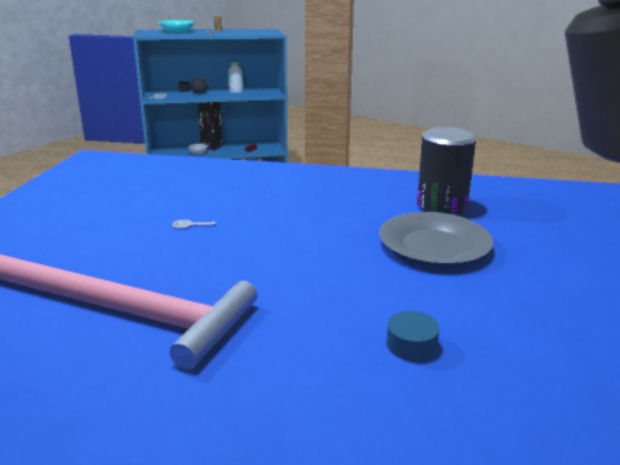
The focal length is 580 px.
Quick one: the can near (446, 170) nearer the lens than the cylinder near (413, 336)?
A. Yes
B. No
B
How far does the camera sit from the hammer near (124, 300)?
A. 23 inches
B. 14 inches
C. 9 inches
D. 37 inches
A
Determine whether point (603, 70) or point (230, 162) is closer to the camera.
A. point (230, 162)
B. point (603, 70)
B
